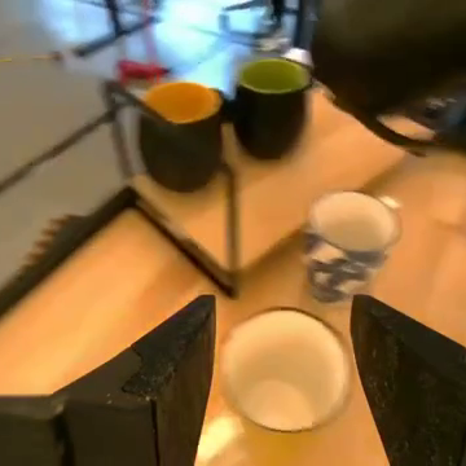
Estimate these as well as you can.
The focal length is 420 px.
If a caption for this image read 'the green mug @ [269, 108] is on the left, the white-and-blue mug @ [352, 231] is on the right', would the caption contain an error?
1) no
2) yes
1)
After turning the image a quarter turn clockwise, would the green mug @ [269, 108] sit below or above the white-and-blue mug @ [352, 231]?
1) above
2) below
1)
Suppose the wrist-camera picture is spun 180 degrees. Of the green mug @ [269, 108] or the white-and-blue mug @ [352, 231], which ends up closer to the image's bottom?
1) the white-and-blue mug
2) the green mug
2)
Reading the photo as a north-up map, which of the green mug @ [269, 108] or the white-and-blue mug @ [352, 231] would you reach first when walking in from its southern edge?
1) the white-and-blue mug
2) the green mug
1)
